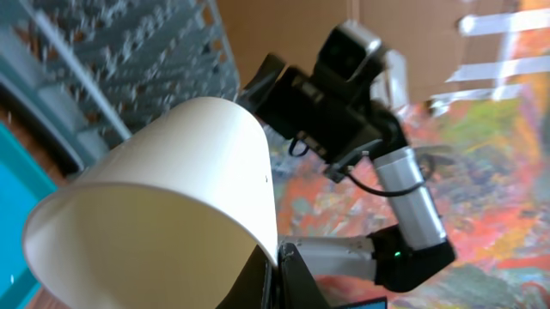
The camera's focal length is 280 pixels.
Along the camera's viewing axis, the spot at pixel (125, 217) is 119 millimetres out.
Of the spot at pixel (487, 57) and the spot at pixel (68, 239), the camera is closer to the spot at pixel (68, 239).
The camera sees the spot at pixel (481, 280) at a depth of 1412 millimetres.
From the viewpoint of this photo, the spot at pixel (413, 81) is 873 millimetres away.
Along the camera's viewing axis, the spot at pixel (190, 187) is 71 millimetres out.
